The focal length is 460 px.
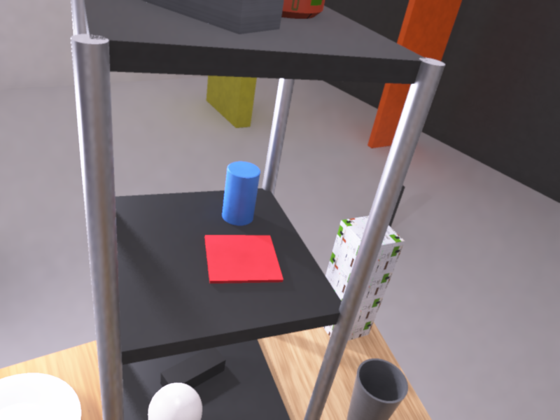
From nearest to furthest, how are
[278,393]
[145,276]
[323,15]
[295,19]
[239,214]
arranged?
[295,19] → [323,15] → [145,276] → [239,214] → [278,393]

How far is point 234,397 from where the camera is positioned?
0.646 meters

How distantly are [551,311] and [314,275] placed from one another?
7.444 feet

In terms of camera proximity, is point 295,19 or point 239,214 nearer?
point 295,19

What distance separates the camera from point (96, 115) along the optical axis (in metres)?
0.256

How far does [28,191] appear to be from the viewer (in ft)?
7.993

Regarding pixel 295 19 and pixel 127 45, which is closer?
pixel 127 45

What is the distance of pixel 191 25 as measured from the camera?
0.995ft

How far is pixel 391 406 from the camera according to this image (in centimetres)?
58.8

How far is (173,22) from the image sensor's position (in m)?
0.303

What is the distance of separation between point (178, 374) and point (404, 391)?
30.6cm

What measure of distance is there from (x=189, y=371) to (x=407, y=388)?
29.7 cm

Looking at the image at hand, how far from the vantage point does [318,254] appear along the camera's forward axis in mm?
2382

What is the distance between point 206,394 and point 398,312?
5.321 ft

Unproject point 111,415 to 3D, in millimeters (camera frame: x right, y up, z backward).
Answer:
(-150, -183, -409)

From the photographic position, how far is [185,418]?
55.1 centimetres

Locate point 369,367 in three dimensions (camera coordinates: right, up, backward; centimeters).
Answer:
(12.5, -22.1, -64.1)

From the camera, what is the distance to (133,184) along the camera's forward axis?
265.7cm

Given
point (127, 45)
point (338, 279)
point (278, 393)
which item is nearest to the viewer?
point (127, 45)

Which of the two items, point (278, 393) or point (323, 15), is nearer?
point (323, 15)

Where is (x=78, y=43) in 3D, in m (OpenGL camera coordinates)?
(-0.103, 0.085, -0.235)

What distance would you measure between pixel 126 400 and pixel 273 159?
0.378 m

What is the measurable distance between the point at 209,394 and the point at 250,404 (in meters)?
0.060
